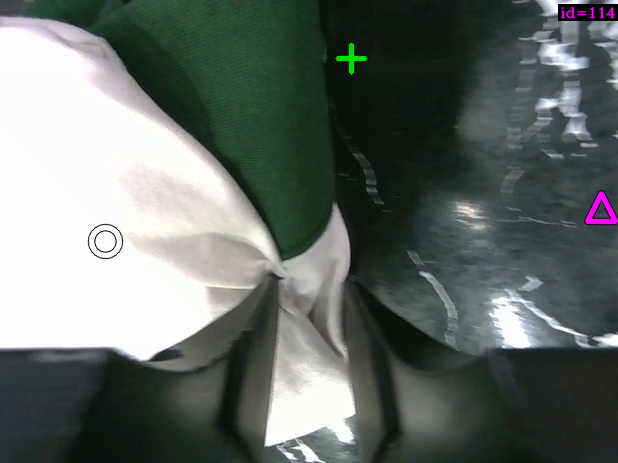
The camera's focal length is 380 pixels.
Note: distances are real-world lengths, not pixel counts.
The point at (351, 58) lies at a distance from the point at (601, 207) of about 0.088 m.
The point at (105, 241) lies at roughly 0.117 m from the camera.
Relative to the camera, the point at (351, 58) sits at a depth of 0.106 m.
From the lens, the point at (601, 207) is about 0.114 m away.
